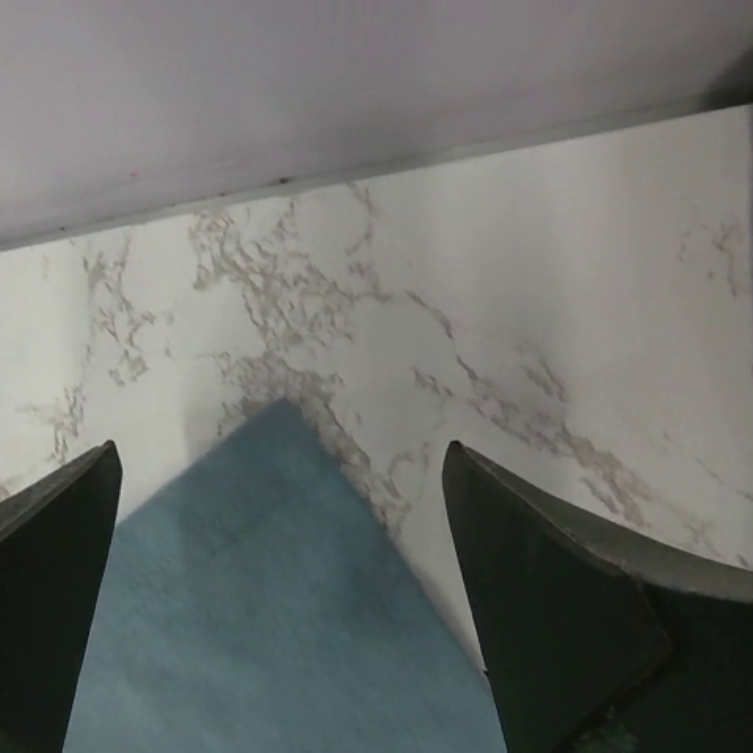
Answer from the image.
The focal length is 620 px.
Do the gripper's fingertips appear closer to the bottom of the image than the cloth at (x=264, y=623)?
No.

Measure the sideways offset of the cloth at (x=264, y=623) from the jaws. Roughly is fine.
Left by 5 millimeters.

